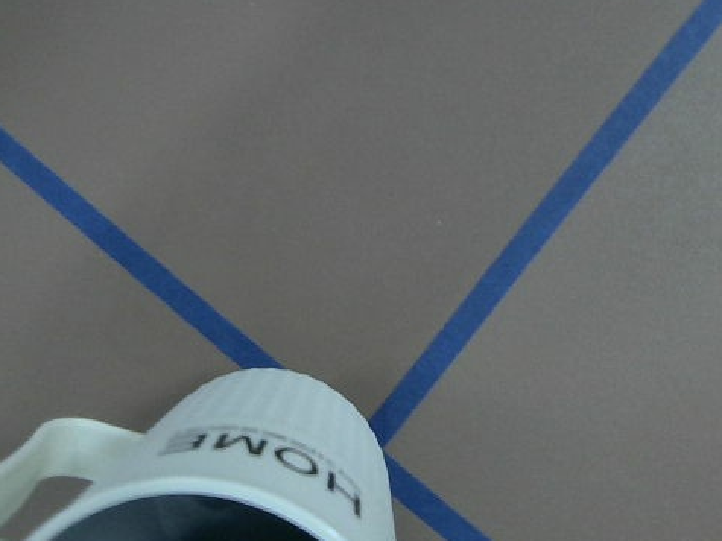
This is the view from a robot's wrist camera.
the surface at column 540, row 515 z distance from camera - 10 inches
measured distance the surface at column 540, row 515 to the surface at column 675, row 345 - 3 inches
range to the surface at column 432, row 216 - 10 inches
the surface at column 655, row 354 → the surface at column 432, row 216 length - 3 inches
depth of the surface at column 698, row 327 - 10 inches
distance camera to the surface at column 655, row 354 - 10 inches
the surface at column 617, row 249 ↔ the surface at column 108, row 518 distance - 7 inches
